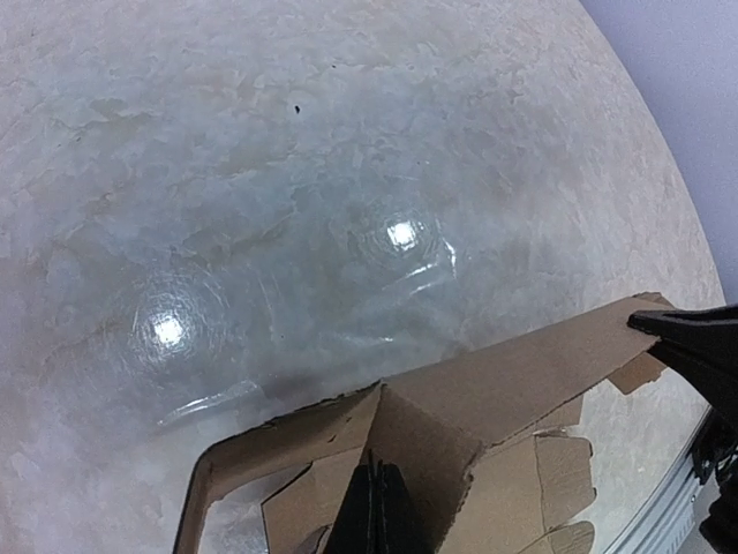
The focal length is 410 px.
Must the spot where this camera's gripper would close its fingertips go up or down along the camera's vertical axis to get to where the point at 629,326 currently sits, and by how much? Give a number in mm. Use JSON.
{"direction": "up", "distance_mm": 30}

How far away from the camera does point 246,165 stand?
0.244 m

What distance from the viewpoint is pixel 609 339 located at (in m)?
0.138

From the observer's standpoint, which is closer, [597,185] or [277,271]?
[277,271]

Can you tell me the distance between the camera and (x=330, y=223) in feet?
0.840

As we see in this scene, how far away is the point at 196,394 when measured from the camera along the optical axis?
0.206 m

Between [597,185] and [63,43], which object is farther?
[597,185]

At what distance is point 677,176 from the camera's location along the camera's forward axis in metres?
0.465

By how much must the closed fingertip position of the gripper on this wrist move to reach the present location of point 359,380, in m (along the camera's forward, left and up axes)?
(0.146, 0.008, -0.011)

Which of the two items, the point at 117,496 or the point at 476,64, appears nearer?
the point at 117,496

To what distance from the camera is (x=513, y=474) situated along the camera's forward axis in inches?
10.26

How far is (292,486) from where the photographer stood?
20.6 centimetres

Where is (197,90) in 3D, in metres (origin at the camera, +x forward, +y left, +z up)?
(0.242, 0.118, 0.128)

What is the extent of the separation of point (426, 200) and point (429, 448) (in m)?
0.219

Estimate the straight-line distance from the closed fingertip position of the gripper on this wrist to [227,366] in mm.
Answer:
146

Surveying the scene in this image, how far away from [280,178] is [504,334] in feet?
0.625

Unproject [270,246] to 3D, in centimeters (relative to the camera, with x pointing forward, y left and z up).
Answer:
(23.9, 6.0, 1.9)

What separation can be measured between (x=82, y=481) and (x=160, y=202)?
0.563 feet

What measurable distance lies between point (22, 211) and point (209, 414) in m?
0.172

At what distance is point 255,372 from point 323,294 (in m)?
0.062

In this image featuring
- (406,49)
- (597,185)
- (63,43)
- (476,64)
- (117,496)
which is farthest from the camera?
(597,185)

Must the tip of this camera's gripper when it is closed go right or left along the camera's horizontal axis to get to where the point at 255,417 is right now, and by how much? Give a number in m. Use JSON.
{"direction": "left", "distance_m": 0.066}

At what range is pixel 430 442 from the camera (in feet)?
0.296

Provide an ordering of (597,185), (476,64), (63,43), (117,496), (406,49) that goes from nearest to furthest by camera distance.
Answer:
(117,496) < (63,43) < (406,49) < (476,64) < (597,185)

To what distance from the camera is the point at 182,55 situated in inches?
9.56

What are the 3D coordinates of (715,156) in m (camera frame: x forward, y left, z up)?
(0.452, -0.536, 0.188)

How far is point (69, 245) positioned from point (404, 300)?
213 millimetres
